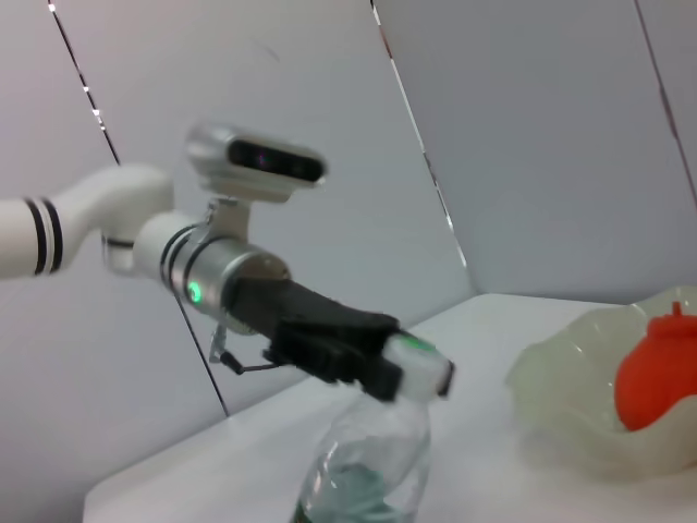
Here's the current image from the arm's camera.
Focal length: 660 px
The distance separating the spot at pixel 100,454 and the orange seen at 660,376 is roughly 68.8 centimeters.
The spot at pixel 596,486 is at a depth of 43.9 centimeters.
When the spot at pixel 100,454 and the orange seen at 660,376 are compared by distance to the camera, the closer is the orange seen at 660,376.
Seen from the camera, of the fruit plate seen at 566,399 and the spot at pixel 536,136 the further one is the spot at pixel 536,136.
